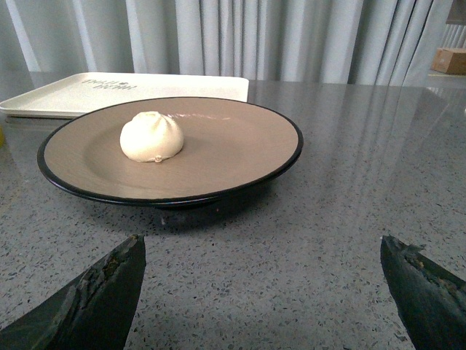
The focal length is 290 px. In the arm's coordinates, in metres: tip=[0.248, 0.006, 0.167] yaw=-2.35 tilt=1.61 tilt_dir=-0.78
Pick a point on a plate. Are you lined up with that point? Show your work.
Plate: pixel (240, 146)
Going straight down, the gripper lands: below the picture
Offset right in the picture ≈ -0.003 m
Offset up in the picture ≈ 0.195 m
Picture right, in the arm's axes = (cos(yaw), sin(yaw)) = (cos(-2.35), sin(-2.35)) = (-0.703, -0.711)
Picture up, in the arm's axes = (-sin(yaw), cos(yaw)) = (0.711, -0.703)
Move = offset right * picture right + offset up * picture up = -0.003 * (-0.703, -0.711) + 0.195 * (0.711, -0.703) = (0.141, -0.135) m
Goal = tip + move = (0.248, 0.006) + (0.141, -0.135) = (0.389, -0.129) m
Distance to move = sqrt(0.141^2 + (-0.135)^2) = 0.195 m
Lined up (within 0.02 m)? 0.195 >= 0.02, so no
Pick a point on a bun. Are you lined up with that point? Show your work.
Bun: pixel (151, 135)
Going straight down, the gripper lands: below the picture
Offset right in the picture ≈ -0.079 m
Offset up in the picture ≈ 0.158 m
Picture right, in the arm's axes = (cos(yaw), sin(yaw)) = (cos(-2.35), sin(-2.35)) = (-0.703, -0.711)
Picture up, in the arm's axes = (-sin(yaw), cos(yaw)) = (0.711, -0.703)
Move = offset right * picture right + offset up * picture up = -0.079 * (-0.703, -0.711) + 0.158 * (0.711, -0.703) = (0.168, -0.055) m
Goal = tip + move = (0.248, 0.006) + (0.168, -0.055) = (0.416, -0.049) m
Distance to move = sqrt(0.168^2 + (-0.055)^2) = 0.177 m
Lined up (within 0.02 m)? 0.177 >= 0.02, so no
